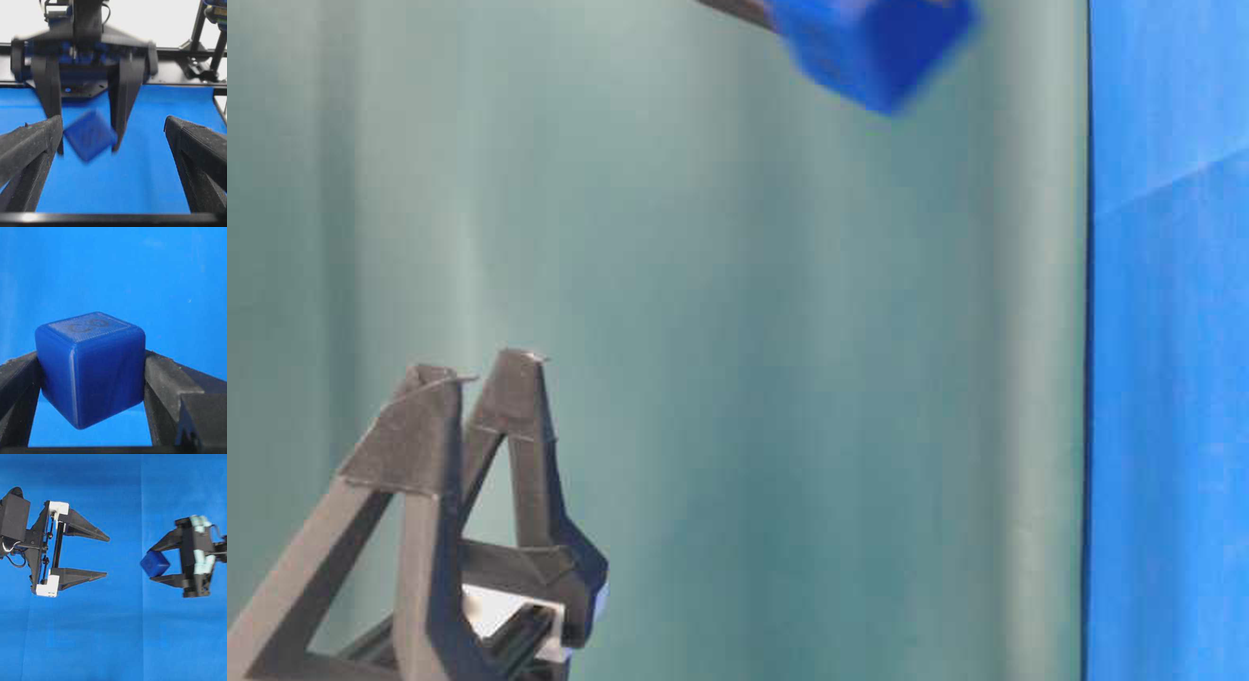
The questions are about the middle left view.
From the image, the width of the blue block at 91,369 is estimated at 44mm.
